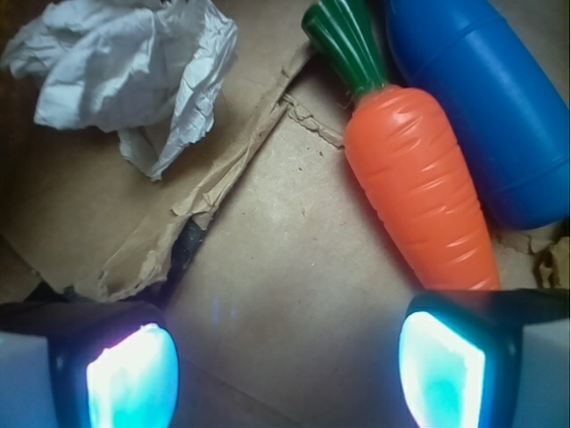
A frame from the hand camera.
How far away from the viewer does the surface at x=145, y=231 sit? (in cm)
9.3 centimetres

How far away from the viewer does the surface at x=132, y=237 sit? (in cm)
9.4 centimetres

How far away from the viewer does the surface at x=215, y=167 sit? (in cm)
9.2 centimetres

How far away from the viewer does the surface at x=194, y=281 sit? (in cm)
9.8 centimetres

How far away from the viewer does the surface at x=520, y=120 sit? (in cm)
7.2 centimetres

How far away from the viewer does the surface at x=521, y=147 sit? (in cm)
7.3 centimetres

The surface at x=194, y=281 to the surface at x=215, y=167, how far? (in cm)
3.9 centimetres

